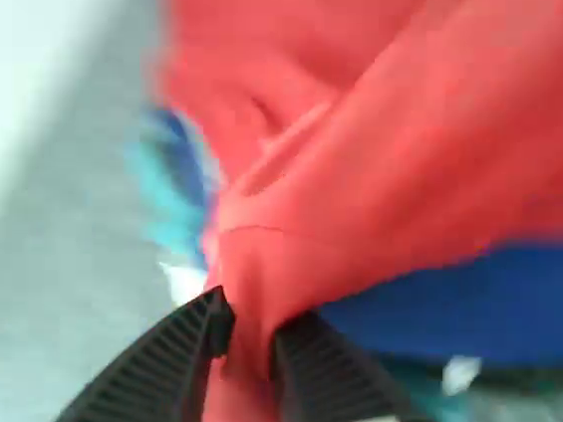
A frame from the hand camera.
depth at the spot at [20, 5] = 34 centimetres
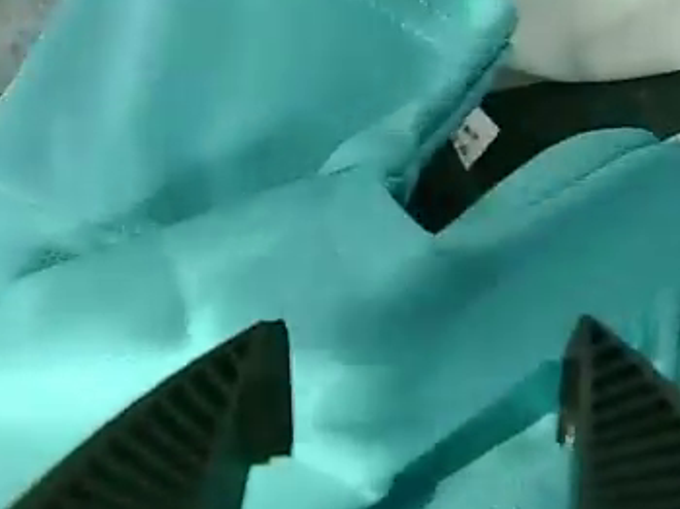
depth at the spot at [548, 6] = 18 centimetres
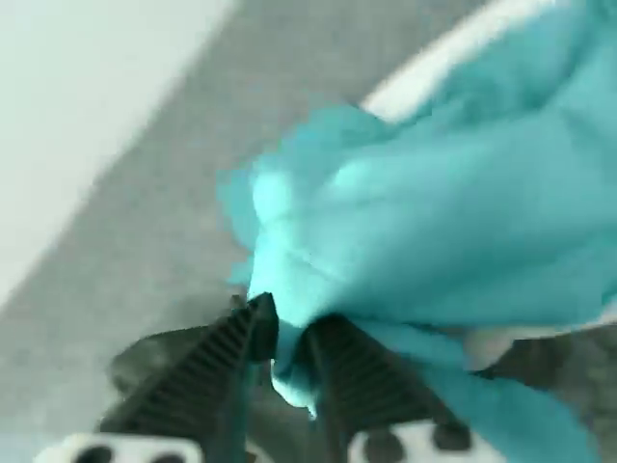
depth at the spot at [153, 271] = 35 centimetres
